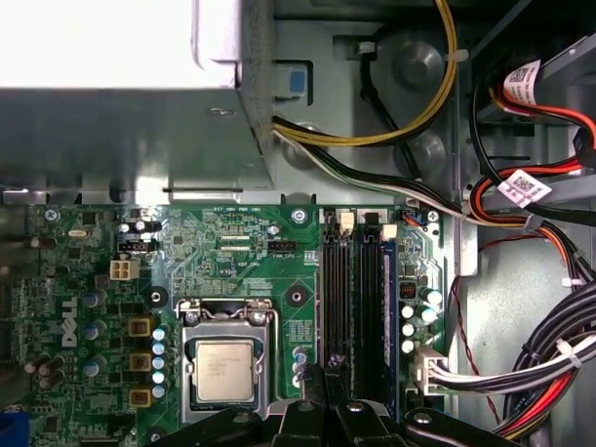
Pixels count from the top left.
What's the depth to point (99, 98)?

Seen from the camera, point (99, 98) lies at a depth of 2.9 inches.

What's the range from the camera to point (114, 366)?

The distance between the lens and point (114, 366) is 8.1 inches.

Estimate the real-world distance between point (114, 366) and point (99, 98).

A string stretched from point (114, 366) to point (99, 98) would measure 7.0 inches.

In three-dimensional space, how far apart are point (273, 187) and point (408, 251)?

Straight-line distance, point (273, 187) to point (408, 251): 3.2 inches.

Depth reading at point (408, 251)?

From the look of it, point (408, 251) is 8.3 inches from the camera.

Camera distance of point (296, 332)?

The estimated depth of point (296, 332) from the camera is 8.2 inches.

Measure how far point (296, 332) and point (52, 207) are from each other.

Point (296, 332) and point (52, 207) are 5.8 inches apart.

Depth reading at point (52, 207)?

From the look of it, point (52, 207) is 8.2 inches from the camera.

